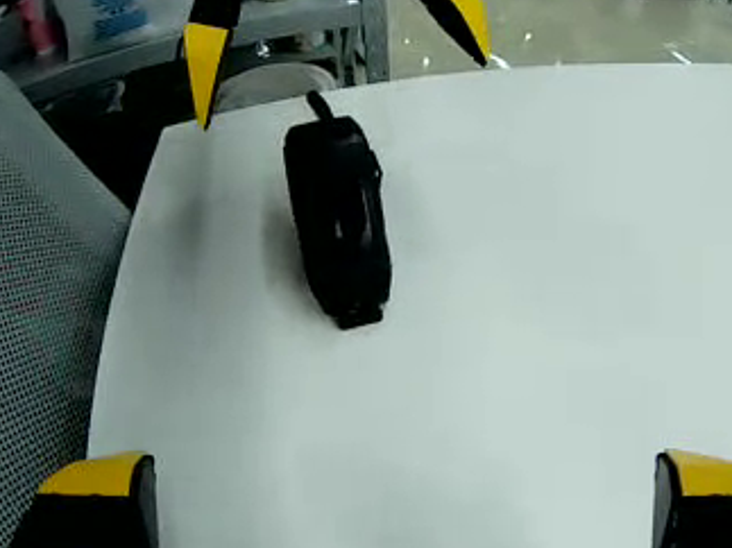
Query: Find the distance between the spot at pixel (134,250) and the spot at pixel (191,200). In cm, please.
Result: The spot at pixel (191,200) lies at a distance from the spot at pixel (134,250) of about 6.1 cm.
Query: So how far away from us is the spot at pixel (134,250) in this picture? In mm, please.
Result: The camera is separated from the spot at pixel (134,250) by 313 mm.
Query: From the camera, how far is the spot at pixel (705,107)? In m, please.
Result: From the lens, the spot at pixel (705,107) is about 0.398 m away.
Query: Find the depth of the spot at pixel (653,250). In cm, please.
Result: From where the picture was taken, the spot at pixel (653,250) is about 26.8 cm away.
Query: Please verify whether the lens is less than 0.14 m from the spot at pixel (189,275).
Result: No.
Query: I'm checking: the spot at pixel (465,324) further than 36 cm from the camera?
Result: No.
